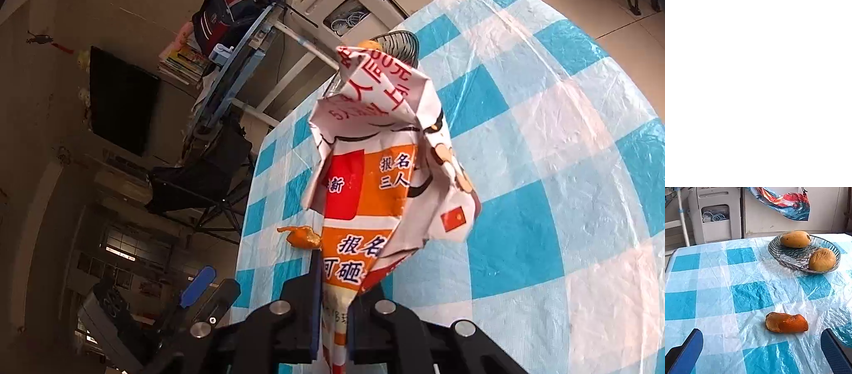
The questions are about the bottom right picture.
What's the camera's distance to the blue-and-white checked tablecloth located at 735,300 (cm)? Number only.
23.2

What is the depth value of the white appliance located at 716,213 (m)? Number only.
1.037

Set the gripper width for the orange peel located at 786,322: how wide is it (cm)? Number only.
2.3

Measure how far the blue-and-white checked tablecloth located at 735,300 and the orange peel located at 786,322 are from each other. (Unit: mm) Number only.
85

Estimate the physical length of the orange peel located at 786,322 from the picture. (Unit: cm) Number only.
5.2

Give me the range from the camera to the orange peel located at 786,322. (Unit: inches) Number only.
7.2

